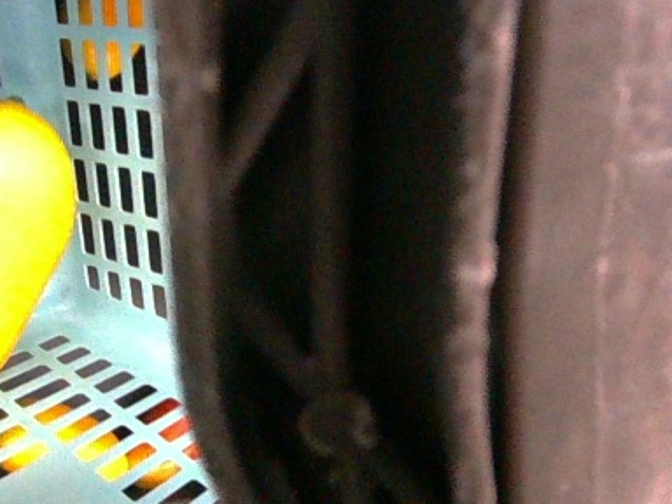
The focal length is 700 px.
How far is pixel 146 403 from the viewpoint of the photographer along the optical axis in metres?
0.317

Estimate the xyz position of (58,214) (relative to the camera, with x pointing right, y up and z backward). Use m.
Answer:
(-0.124, 0.017, -0.311)

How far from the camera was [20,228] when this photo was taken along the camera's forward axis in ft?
0.963

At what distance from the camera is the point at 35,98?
314 millimetres

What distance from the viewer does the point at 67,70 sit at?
0.309 meters

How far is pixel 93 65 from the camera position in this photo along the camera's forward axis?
0.994ft

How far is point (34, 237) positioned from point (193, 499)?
0.436 ft

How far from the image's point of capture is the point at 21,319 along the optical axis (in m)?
0.302

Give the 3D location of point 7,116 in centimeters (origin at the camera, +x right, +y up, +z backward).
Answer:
(-13.6, 5.6, -28.8)

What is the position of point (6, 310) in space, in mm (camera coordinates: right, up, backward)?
(-139, -25, -294)

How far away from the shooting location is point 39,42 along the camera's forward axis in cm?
30.4

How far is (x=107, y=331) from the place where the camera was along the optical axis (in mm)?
333

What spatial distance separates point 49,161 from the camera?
0.983ft
